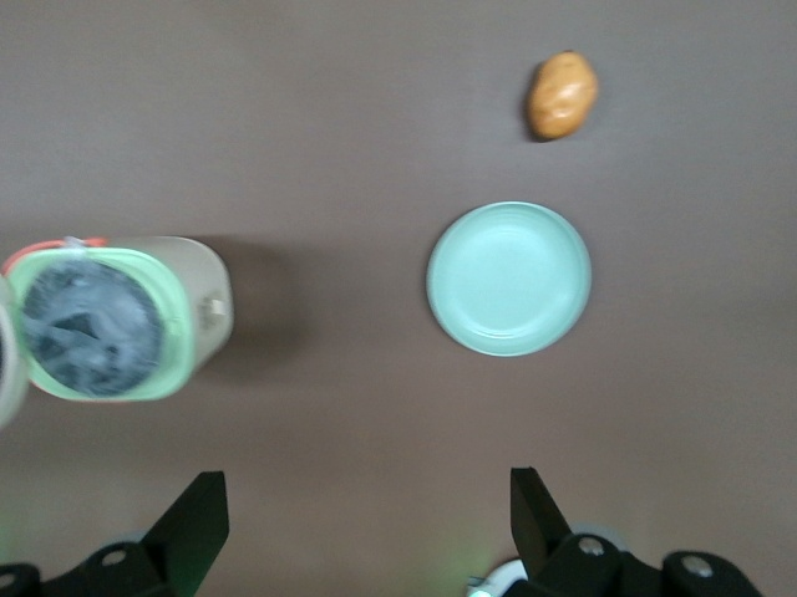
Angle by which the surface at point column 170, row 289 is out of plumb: 30 degrees
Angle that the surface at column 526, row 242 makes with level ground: 2 degrees
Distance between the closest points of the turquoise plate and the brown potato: 8 cm
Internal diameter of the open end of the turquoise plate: 19 cm
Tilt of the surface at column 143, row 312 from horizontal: 11 degrees
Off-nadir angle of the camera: 14 degrees
